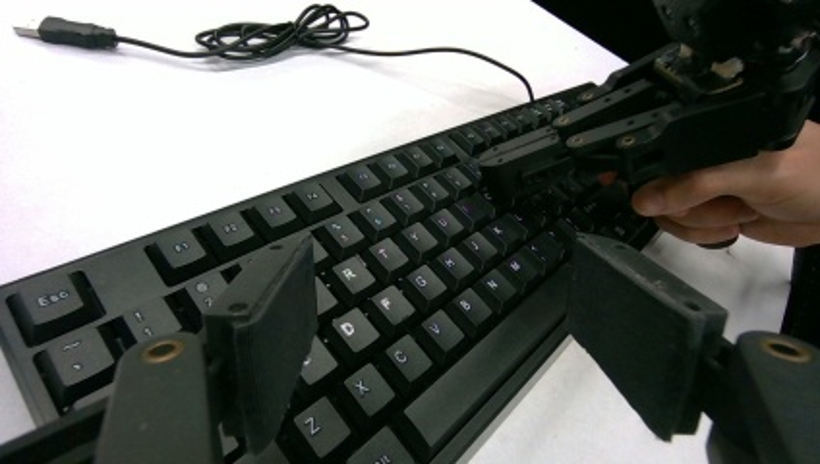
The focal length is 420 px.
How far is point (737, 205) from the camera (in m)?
0.205
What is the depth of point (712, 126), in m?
0.170
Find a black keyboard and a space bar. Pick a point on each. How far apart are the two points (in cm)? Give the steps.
Black keyboard: pixel (441, 267), depth ≈ 18.2 cm
Space bar: pixel (432, 420), depth ≈ 13.9 cm
Offset in the image plane ≈ 4.8 cm
Depth offset = 18.2 - 13.9 = 4.3 cm
Total distance = √(offset in the image plane² + depth offset²) = √(4.8² + 4.3²) = 6.4 cm
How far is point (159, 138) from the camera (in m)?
0.209
